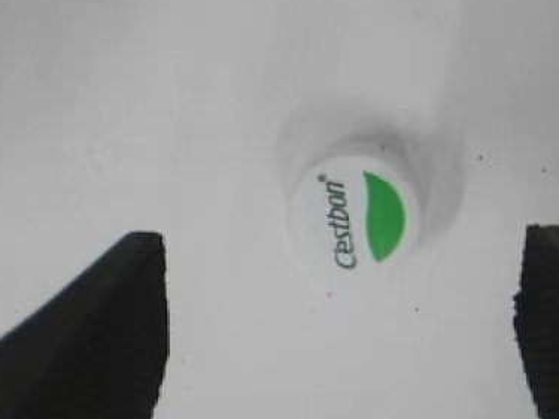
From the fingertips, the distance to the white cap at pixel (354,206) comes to 0.047 m.
